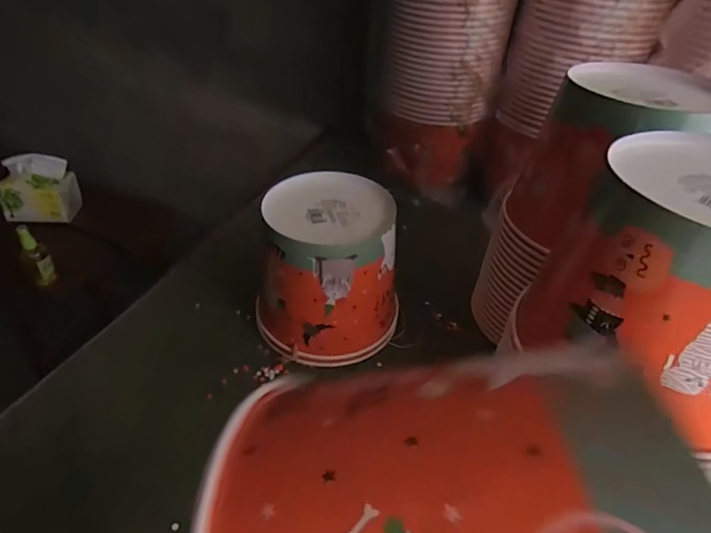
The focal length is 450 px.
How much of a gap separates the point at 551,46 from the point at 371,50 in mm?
249

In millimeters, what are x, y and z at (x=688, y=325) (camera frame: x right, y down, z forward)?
(167, 30, 238)

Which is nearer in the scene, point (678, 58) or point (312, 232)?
point (312, 232)

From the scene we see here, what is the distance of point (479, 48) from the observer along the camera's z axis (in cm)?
58.0

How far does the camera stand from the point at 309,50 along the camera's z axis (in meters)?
0.879

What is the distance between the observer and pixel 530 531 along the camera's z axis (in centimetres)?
11.2

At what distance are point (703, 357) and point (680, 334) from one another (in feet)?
0.055

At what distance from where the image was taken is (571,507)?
0.373ft

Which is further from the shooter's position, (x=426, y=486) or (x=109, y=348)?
(x=109, y=348)

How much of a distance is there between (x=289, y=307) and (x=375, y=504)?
0.326 meters

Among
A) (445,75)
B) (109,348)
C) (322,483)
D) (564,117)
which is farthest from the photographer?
(445,75)

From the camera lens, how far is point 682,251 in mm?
251

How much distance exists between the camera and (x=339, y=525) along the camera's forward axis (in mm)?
125

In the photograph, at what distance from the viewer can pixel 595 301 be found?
26.8cm

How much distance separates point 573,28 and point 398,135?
0.255m

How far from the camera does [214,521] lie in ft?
0.438

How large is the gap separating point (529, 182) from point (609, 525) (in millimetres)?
369

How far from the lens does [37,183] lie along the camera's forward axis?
0.913 meters

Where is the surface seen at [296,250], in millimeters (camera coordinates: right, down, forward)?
(-54, -14, 402)

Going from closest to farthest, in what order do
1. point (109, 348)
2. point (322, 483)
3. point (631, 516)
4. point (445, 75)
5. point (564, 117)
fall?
1. point (631, 516)
2. point (322, 483)
3. point (564, 117)
4. point (109, 348)
5. point (445, 75)

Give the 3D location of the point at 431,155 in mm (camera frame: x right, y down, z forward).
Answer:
(112, -168, 689)

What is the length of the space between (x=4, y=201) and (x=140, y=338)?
686 mm
